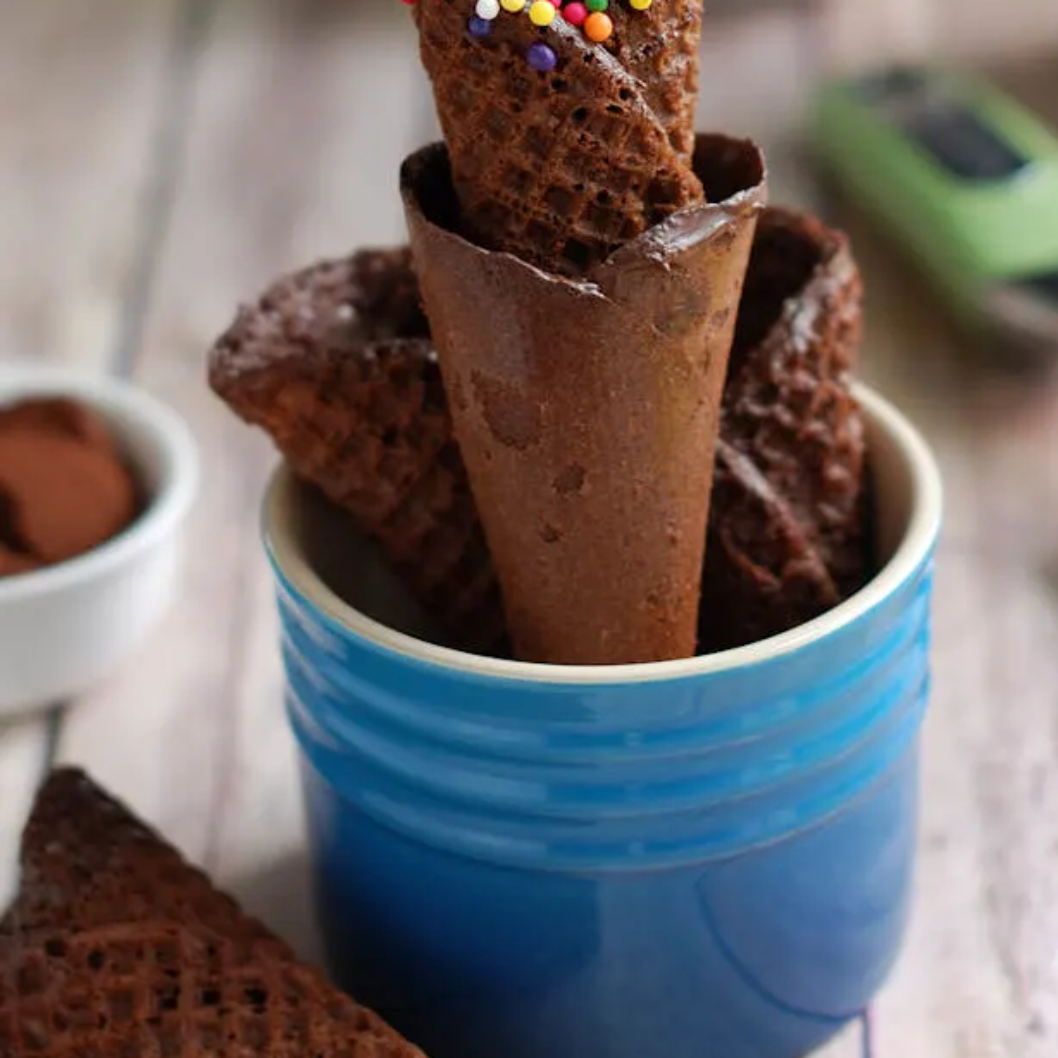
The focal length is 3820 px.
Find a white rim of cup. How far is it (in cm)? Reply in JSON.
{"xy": [640, 672], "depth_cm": 51.1}
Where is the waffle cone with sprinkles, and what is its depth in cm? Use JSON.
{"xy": [559, 28], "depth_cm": 48.4}
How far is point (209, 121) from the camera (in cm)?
84.0
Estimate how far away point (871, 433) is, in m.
0.567
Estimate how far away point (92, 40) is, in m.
0.881
